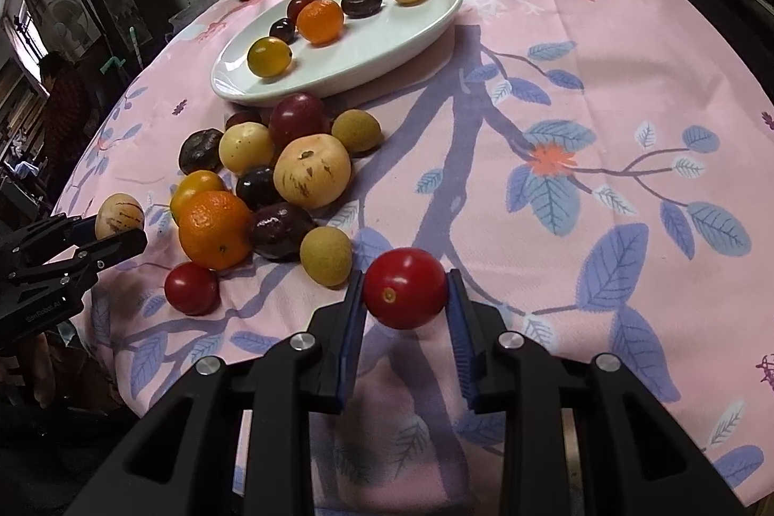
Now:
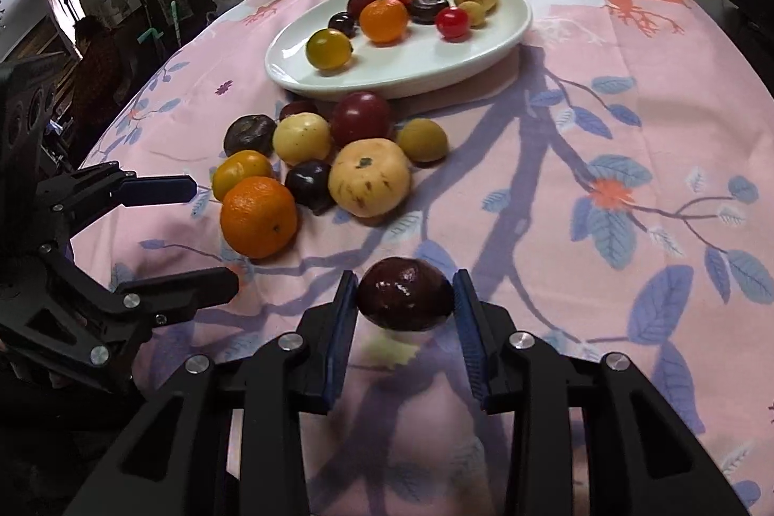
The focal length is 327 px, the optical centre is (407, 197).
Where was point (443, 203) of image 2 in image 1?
[379, 189]
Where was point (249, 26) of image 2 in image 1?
[201, 43]
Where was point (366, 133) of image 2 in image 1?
[303, 132]
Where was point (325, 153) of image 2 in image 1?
[268, 158]
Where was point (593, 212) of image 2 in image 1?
[531, 180]
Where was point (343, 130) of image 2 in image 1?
[279, 132]
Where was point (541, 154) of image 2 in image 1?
[475, 129]
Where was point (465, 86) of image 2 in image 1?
[400, 74]
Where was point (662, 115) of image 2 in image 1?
[605, 75]
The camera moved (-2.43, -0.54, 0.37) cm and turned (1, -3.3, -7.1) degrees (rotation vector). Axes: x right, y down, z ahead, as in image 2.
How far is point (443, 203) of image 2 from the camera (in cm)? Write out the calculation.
Match in image 1: (379, 189)
Lens distortion: small
Without the rotation = (379, 189) rotated by (-1, 3.3, 7.1) degrees = (399, 192)
Parallax in x = 399 - 443 = -44 px
Pixels from centre = 399 - 407 = -8 px
Depth = (focal length * move right - pixels from centre * move ahead) / parallax = (327 * (-2.43) - (-8) * 0.37) / (-44) = (-794.61 - (-2.96)) / (-44) = -791.65 / (-44) = 18.0 cm
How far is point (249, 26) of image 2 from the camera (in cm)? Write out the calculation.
Match in image 1: (201, 43)
Lens distortion: too large to triangulate
Estimated depth: about 45.2 cm
